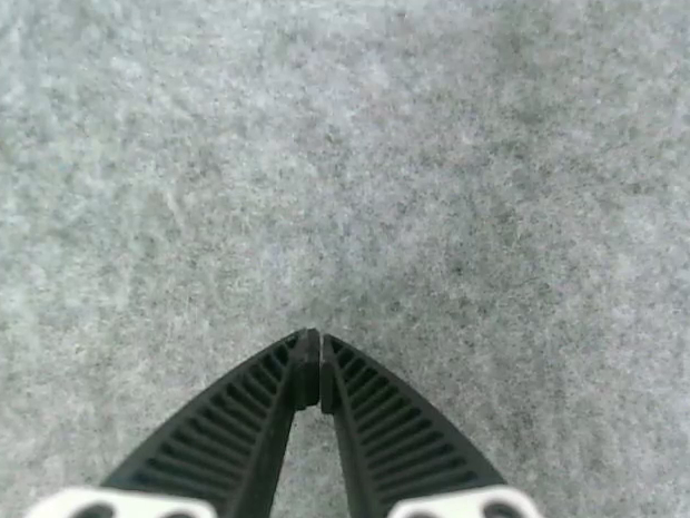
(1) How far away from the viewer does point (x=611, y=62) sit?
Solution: 14.9 cm
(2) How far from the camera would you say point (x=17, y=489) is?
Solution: 13.3 cm
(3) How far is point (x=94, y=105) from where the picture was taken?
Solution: 14.5 cm
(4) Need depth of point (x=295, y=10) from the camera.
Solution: 14.9 cm
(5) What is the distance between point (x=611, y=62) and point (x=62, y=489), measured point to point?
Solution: 19.5 cm
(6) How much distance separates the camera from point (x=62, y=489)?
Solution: 13.3 cm
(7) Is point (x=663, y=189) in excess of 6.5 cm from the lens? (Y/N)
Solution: Y
